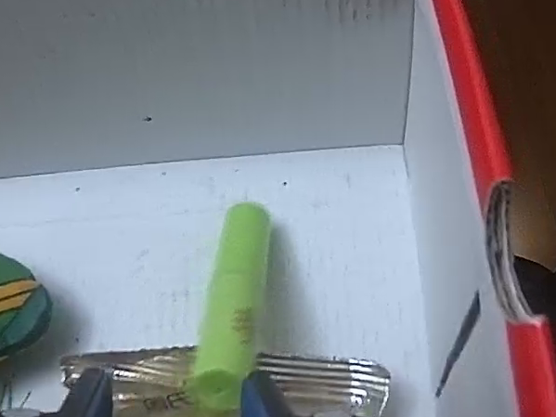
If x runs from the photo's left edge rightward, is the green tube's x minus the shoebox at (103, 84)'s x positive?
yes

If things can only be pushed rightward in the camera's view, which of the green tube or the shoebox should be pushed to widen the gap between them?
the green tube

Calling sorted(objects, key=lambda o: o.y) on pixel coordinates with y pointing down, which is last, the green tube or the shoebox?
the green tube

